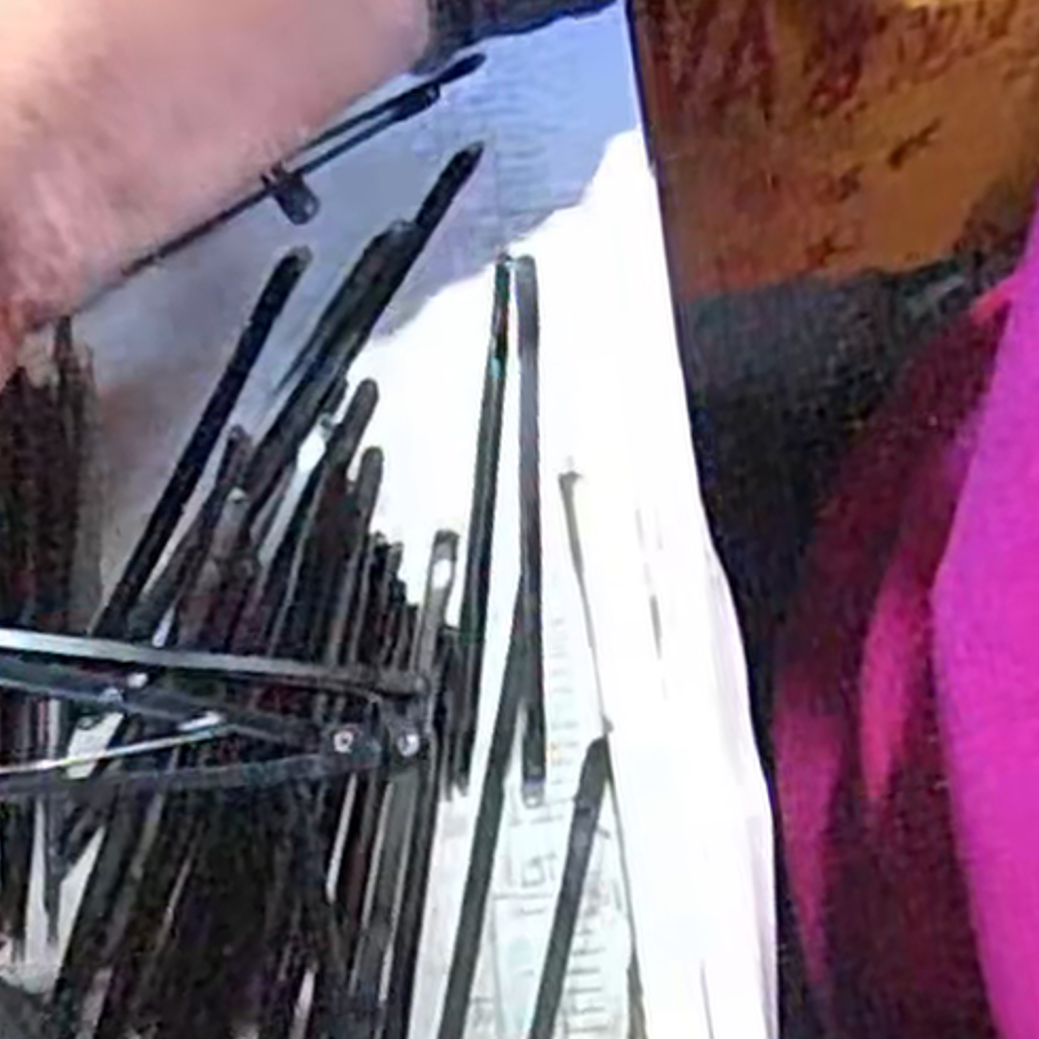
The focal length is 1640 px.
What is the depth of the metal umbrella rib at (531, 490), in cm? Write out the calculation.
Edge pixels: (524, 253), (534, 795)
Real size ≈ 9.5 cm
Size in pixels = √((534 - 524)² + (795 - 253)²) = 542 px
Depth = focal length · real size / size in pixels = 1640 · 9.5 / 542 = 28.7 cm
